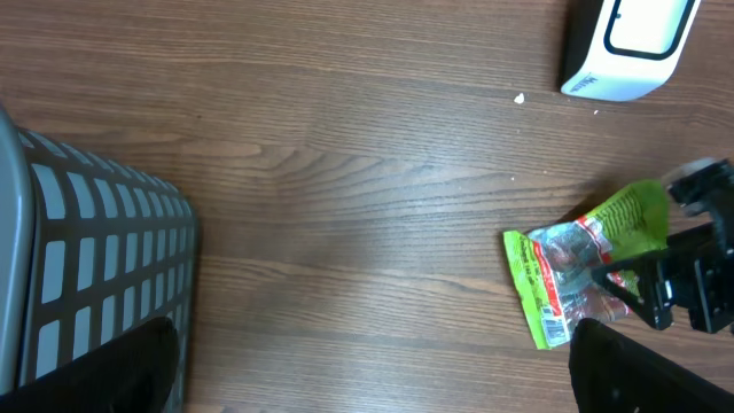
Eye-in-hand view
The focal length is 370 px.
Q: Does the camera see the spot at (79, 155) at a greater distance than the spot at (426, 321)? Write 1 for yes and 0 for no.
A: 0
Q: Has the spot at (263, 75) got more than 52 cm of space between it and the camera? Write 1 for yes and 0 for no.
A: 0
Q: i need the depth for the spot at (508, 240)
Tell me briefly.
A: Depth: 40.7 cm.
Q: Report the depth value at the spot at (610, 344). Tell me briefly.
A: 7.8 cm, roughly.
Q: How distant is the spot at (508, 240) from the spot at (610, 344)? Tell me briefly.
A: About 34.4 cm.
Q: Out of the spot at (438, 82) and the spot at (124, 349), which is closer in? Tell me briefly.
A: Going with the spot at (124, 349).
